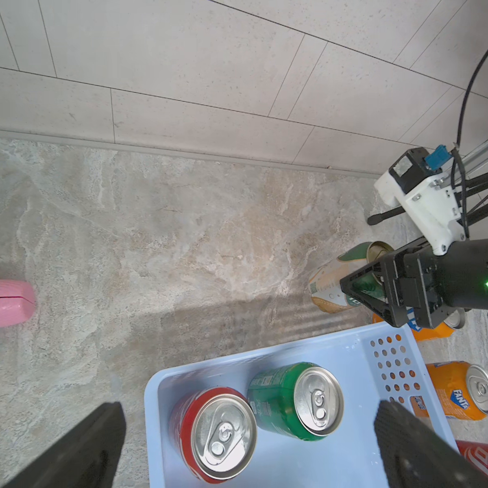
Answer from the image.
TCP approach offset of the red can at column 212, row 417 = 7.3 cm.
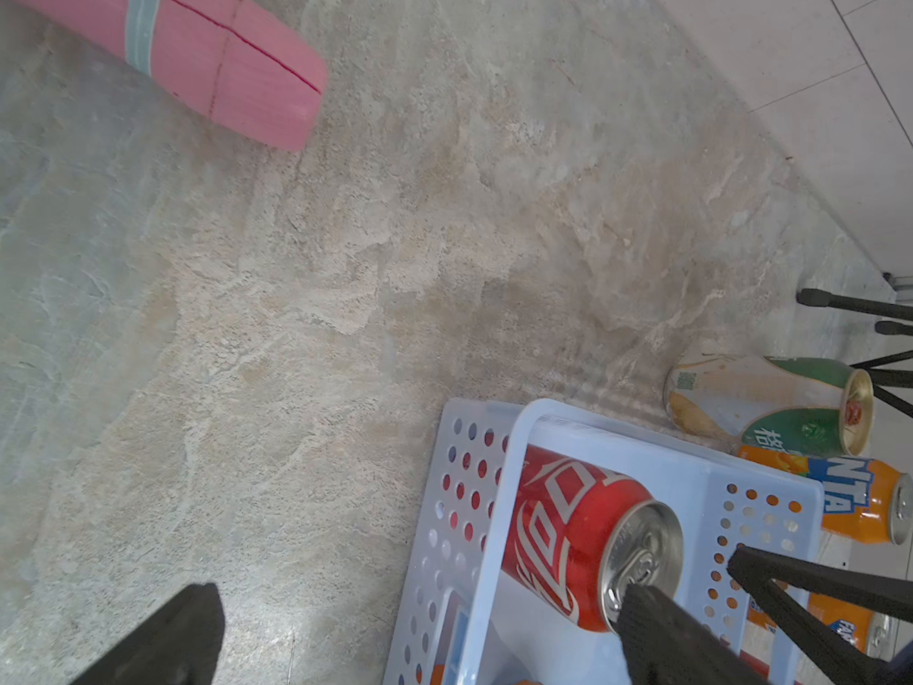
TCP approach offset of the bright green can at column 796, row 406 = 17.4 cm.
